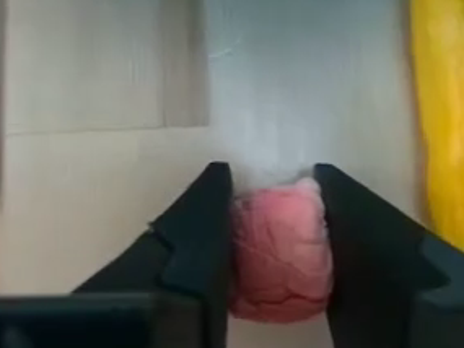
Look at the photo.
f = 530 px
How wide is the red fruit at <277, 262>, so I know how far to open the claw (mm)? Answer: About 15 millimetres across.
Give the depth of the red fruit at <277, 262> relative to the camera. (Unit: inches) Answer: Its depth is about 3.4 inches.
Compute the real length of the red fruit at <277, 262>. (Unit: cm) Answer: 2.2 centimetres.
